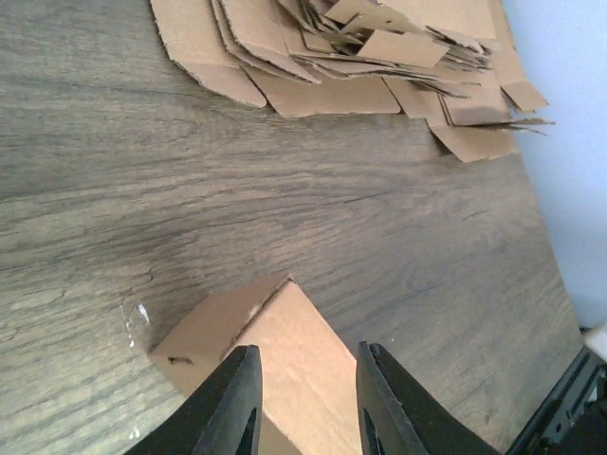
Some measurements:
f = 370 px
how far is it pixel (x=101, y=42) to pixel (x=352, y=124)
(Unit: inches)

8.6 in

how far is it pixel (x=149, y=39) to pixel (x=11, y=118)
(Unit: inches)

4.2 in

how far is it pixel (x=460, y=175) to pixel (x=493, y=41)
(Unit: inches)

8.2 in

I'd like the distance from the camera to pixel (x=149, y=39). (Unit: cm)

25.6 cm

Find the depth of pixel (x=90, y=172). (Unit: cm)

21.4 cm

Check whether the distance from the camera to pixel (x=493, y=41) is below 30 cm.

no

